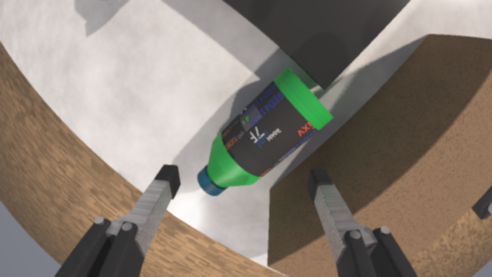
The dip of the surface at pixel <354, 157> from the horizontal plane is 90°.
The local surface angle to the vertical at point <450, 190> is 90°.
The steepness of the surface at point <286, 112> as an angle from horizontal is 18°.
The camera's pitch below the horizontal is 65°.
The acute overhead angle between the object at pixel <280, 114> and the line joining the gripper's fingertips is 48°.
